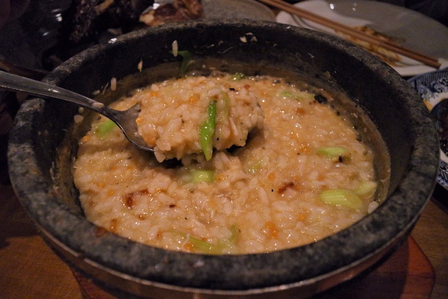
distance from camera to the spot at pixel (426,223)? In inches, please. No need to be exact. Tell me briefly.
Relative to the camera, the spot at pixel (426,223) sits at a depth of 10 inches.

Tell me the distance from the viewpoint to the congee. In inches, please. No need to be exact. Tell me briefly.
The congee has a depth from the camera of 9 inches.

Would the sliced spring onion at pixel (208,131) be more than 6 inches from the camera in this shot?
yes

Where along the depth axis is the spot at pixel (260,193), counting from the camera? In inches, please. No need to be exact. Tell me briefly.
Seen from the camera, the spot at pixel (260,193) lies at a depth of 8 inches.

